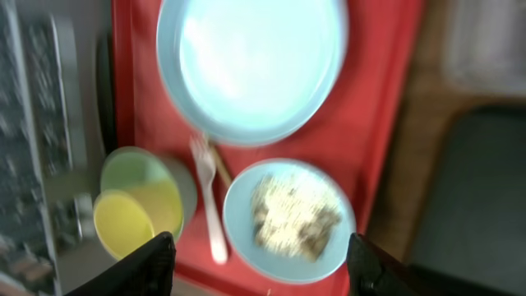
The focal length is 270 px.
left or right of the jaws: the bowl at <289, 270>
Answer:
Right.
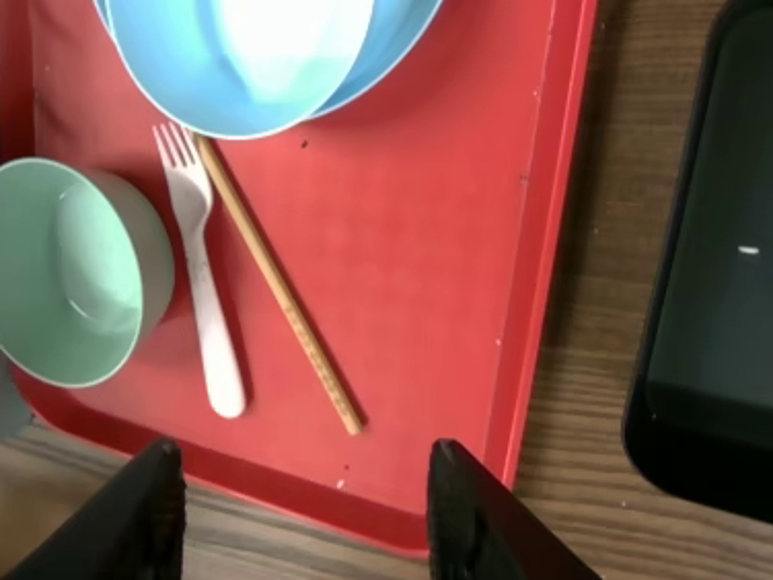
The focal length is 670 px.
left or right of the jaws: the bowl at <66, 237>
Answer:
Left.
